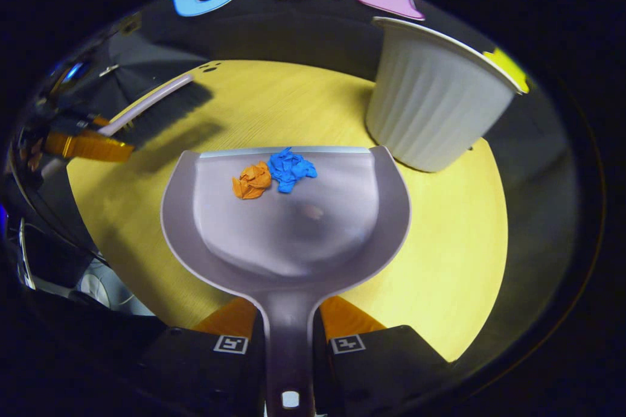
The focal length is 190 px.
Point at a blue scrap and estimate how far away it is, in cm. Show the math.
Position in the image: (296, 164)
Opposite edges: (272, 177), (307, 160)
Size in pixels = √((307 − 272)² + (177 − 160)²) = 39 px
Physical size ≈ 3.7 cm
Distance from the camera = focal length × physical size / size in pixels = 190 × 3.7 / 39 = 18.0 cm
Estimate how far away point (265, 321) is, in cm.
9.0
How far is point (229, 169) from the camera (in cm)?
18.4
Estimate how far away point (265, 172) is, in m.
0.175
